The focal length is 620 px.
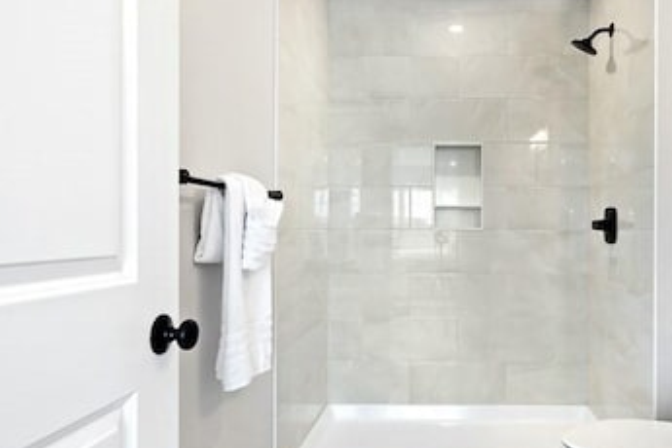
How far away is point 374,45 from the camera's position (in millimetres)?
3607

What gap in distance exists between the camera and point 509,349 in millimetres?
3465

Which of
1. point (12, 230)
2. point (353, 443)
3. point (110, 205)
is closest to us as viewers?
point (12, 230)

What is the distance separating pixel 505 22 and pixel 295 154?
1539 mm

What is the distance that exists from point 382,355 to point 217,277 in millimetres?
1877

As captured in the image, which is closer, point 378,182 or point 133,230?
point 133,230

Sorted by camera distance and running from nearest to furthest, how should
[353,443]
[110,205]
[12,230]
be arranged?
1. [12,230]
2. [110,205]
3. [353,443]

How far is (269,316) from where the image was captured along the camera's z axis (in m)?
1.97

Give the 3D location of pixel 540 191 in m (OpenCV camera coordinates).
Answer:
(1.18, -0.19, 3.44)

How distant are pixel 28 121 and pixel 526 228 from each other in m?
3.07

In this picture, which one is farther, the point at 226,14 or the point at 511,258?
the point at 511,258

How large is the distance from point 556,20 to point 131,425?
10.7 feet

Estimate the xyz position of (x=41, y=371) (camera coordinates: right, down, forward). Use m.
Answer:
(-0.32, 0.16, 0.74)

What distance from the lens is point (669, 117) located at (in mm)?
2253

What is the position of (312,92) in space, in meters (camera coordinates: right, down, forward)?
(-0.10, -0.67, 3.24)

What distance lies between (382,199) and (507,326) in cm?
103

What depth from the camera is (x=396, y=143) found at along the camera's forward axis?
142 inches

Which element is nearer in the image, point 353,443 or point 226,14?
point 226,14

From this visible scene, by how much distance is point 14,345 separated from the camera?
27.6 inches

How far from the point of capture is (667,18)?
2255mm

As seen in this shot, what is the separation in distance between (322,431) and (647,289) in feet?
6.03

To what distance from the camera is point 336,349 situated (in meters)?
3.65

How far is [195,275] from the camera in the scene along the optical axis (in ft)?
5.84
